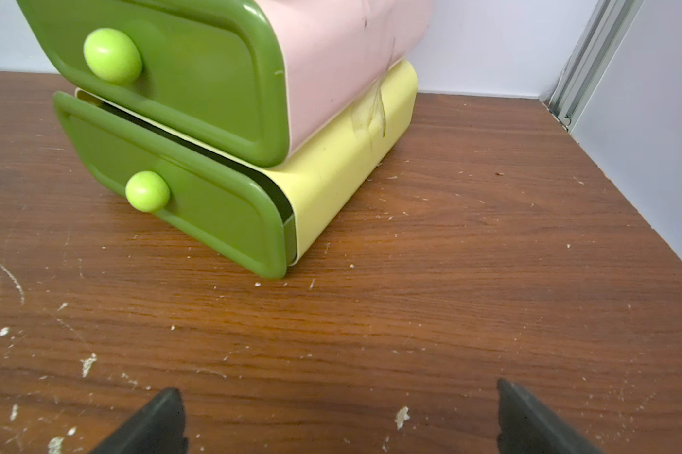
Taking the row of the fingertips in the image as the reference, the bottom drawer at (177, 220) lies above it.
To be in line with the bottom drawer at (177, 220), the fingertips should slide 107 millimeters to the left.
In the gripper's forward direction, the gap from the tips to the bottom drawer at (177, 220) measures 140 millimeters.
